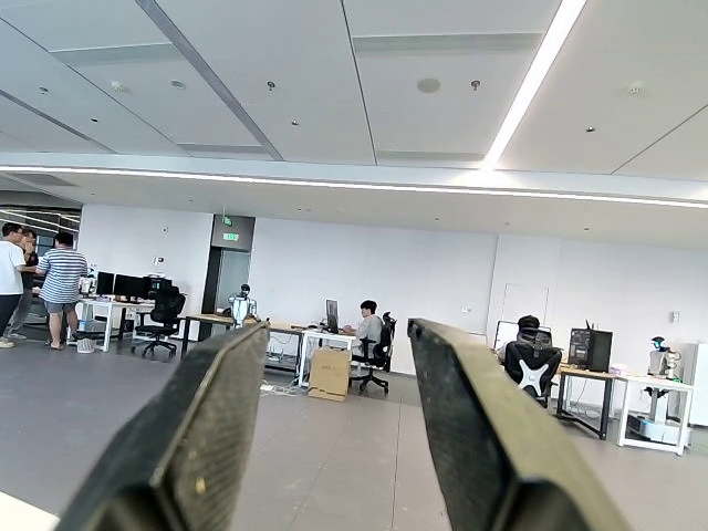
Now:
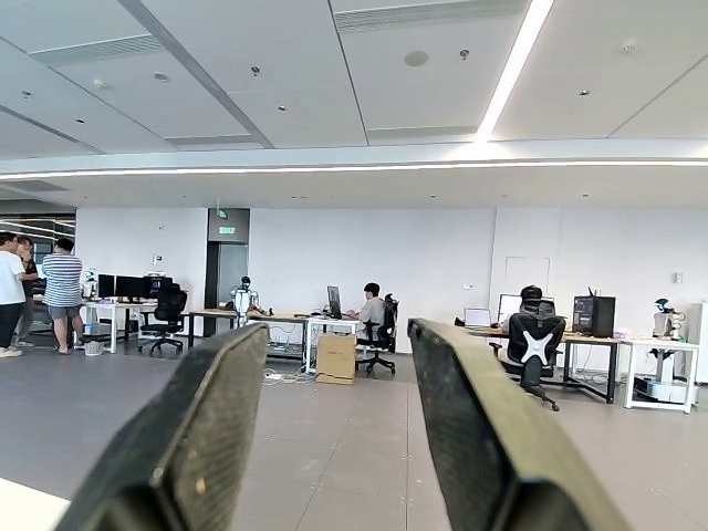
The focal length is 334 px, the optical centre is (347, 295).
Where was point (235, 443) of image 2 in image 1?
on the gripper
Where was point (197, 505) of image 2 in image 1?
on the gripper
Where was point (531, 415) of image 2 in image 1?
on the gripper
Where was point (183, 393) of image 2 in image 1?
on the gripper
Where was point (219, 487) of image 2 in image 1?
on the gripper
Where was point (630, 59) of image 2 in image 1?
[637, 100]
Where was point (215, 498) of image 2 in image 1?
on the gripper
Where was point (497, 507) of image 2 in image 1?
on the gripper
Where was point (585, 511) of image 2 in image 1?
on the gripper
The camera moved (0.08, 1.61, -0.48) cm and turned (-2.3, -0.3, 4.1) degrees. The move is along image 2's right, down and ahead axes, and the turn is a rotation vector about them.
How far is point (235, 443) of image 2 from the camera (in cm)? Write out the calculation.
Same point in image 1: it moves with the camera, so can't triangulate
Depth by eye ≈ 7.6 cm
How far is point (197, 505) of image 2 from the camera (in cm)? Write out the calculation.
Same point in image 1: it moves with the camera, so can't triangulate
Depth by eye ≈ 6.2 cm
